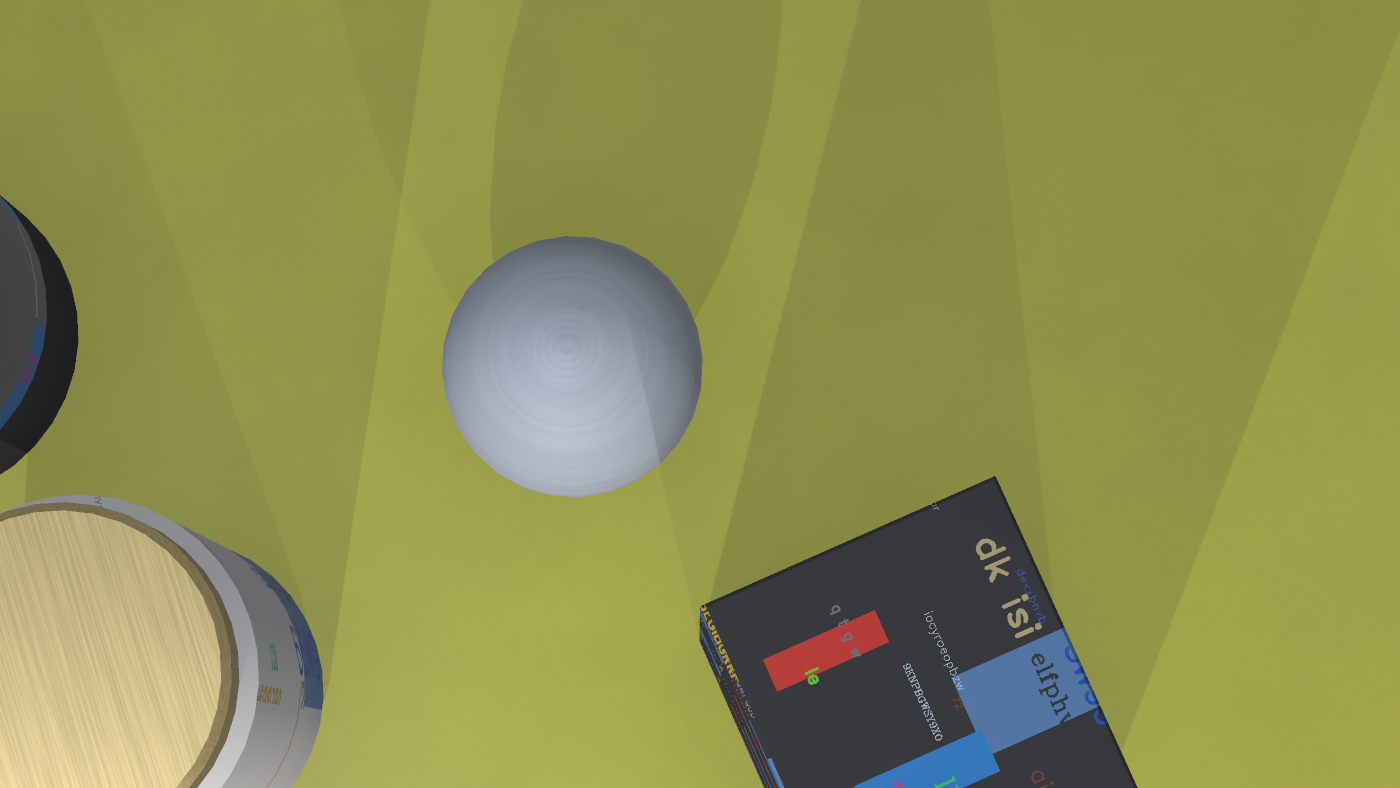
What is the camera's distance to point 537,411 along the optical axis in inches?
29.33

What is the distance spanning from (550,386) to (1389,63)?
0.827 feet

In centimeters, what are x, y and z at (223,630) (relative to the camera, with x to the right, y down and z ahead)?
(-10.4, 5.1, 65.8)

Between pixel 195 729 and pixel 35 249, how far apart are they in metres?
0.174

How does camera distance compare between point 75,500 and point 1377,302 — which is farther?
point 1377,302

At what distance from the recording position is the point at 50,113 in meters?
0.818

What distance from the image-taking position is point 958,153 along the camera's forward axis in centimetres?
81.7

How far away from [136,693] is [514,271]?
6.24 inches

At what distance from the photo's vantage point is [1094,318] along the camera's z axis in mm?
811

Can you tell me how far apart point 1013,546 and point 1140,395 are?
179 mm

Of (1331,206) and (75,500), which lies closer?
(75,500)

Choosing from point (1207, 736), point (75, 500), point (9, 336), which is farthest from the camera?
point (1207, 736)

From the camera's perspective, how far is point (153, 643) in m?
0.657

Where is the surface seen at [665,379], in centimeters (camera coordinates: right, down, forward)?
(-0.9, -0.4, 75.3)

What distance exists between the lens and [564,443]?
29.46 inches

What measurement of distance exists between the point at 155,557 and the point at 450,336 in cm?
12.9

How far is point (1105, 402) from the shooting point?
808mm

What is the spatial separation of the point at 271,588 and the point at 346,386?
74 mm

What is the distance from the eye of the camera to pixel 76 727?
654 mm

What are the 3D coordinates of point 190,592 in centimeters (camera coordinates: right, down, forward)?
(-11.1, 4.3, 65.8)

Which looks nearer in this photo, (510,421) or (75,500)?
(75,500)

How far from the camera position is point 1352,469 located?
2.644ft

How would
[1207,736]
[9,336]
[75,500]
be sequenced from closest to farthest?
[75,500]
[9,336]
[1207,736]
